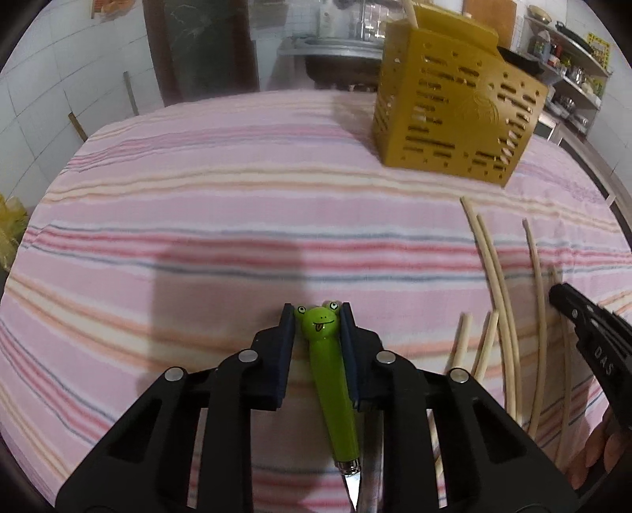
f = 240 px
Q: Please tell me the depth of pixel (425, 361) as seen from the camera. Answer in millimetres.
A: 113
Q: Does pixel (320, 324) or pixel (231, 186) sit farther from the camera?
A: pixel (231, 186)
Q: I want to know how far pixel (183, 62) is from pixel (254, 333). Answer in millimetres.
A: 1667
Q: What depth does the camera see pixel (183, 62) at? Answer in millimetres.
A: 985
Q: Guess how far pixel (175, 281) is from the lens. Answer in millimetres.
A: 135
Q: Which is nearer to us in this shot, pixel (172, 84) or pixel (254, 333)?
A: pixel (254, 333)
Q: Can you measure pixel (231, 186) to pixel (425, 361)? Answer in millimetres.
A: 182
